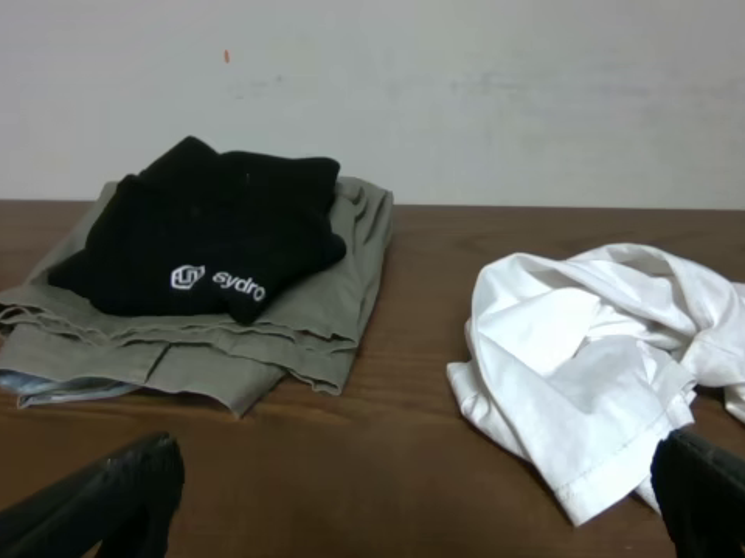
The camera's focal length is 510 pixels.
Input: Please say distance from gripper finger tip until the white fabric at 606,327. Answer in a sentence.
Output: From the fingertips, the distance to the white fabric at 606,327 comes to 11.3 inches.
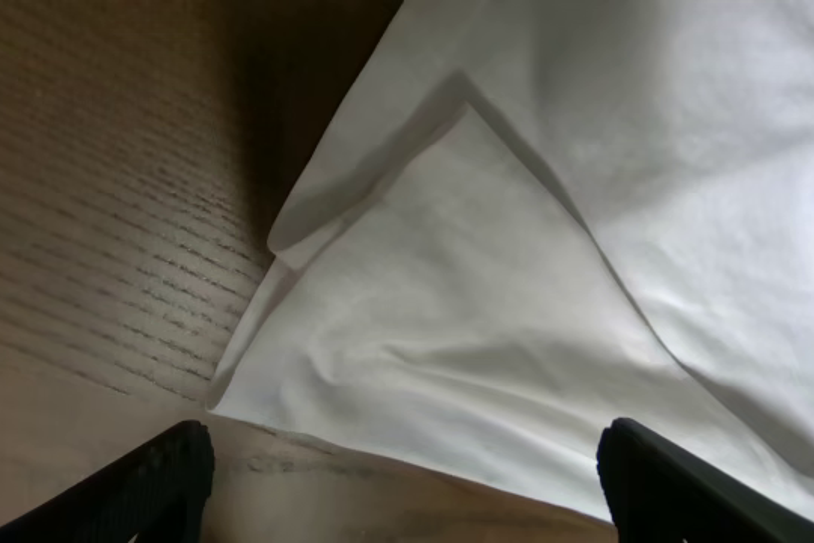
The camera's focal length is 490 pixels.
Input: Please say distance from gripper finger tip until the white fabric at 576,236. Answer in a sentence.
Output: From the fingertips, the distance to the white fabric at 576,236 comes to 4.3 inches.
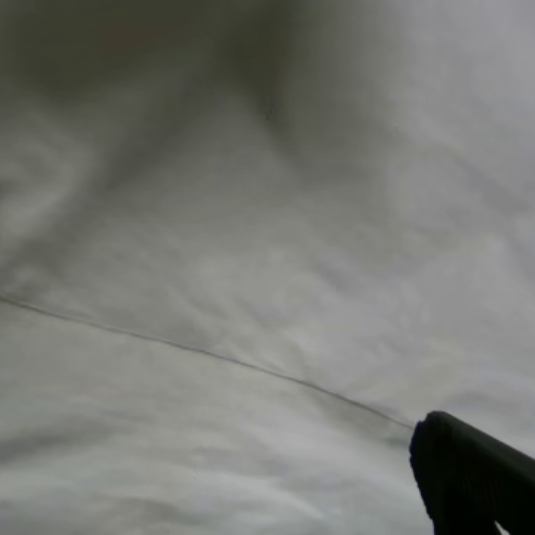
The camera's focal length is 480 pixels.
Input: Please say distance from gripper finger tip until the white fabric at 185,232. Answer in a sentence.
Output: From the fingertips, the distance to the white fabric at 185,232 comes to 2.9 inches.
